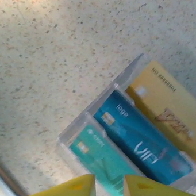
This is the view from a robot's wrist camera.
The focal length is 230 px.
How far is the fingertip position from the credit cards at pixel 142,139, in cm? 9.6 centimetres
